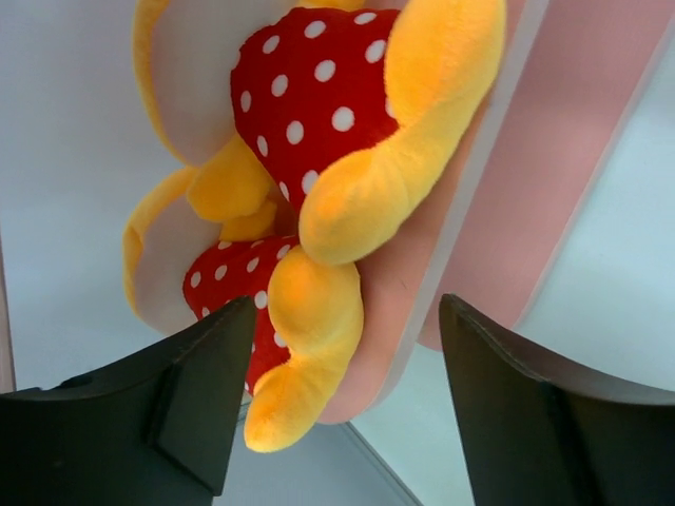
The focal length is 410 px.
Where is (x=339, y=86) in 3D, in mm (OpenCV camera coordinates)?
(-1, -56, 138)

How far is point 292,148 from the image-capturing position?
0.148 m

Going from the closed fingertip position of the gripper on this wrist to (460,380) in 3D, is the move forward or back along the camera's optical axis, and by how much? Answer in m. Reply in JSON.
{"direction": "back", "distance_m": 0.027}

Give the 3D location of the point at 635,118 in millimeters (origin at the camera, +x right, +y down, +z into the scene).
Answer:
(201, -93, 280)

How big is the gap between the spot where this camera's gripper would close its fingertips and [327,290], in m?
0.020

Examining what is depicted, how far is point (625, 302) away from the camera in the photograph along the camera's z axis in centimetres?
29.5

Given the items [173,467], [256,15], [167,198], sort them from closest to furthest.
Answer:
[173,467] < [256,15] < [167,198]

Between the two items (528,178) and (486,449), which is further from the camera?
(528,178)

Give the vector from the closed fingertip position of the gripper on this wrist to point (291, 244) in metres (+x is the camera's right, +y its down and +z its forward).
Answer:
(-0.025, -0.024, 0.043)

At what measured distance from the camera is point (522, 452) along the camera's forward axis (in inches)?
3.10

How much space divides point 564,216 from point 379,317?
179 mm

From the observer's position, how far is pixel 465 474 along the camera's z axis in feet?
1.356

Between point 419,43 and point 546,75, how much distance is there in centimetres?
22.7

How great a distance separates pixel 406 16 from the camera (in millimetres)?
121

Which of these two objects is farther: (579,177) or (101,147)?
(101,147)

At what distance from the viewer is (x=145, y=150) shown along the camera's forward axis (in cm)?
35.6

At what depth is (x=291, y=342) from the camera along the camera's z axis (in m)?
0.170

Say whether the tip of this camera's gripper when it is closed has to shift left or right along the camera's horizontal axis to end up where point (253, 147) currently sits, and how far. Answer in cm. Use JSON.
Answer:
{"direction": "left", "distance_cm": 3.7}

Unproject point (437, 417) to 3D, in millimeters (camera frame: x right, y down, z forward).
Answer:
(100, 174, 433)

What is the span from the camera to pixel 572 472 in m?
0.064

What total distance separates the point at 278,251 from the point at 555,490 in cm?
14.5

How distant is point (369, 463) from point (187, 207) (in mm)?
480

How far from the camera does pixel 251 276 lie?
0.193 m

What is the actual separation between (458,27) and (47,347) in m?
0.439

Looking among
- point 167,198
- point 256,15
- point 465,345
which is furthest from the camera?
point 167,198

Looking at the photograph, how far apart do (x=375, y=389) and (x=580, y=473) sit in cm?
16.4

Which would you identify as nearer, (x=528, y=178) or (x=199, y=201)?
(x=199, y=201)
